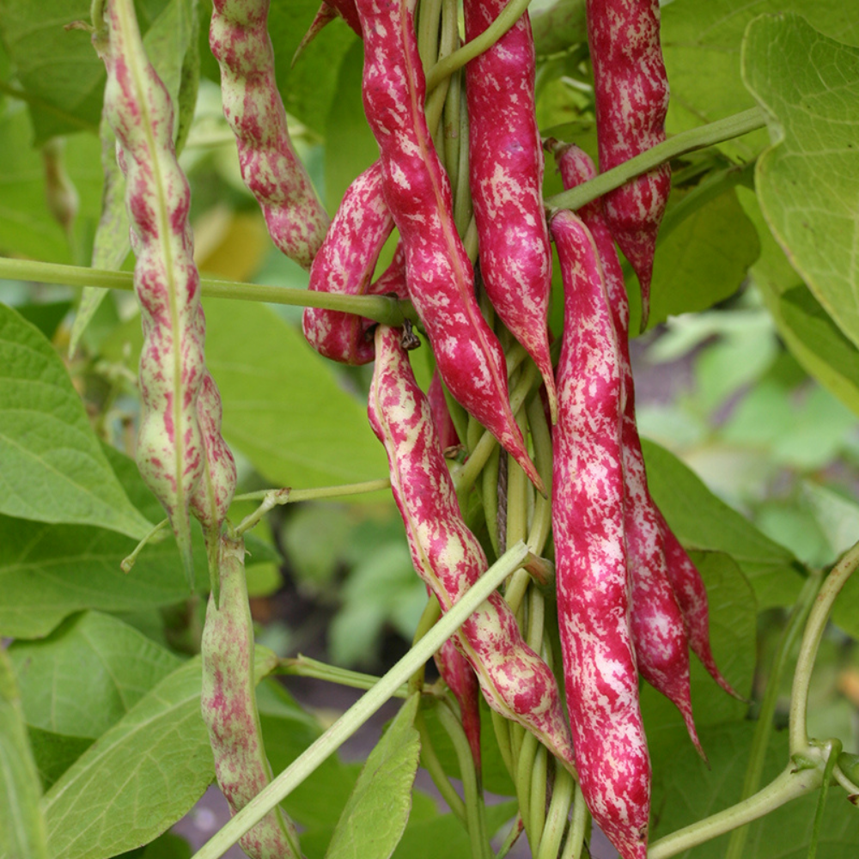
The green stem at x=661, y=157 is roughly 4 millimetres across.
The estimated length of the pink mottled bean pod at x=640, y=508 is 141 millimetres.
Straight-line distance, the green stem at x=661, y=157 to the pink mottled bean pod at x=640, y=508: 80 millimetres.
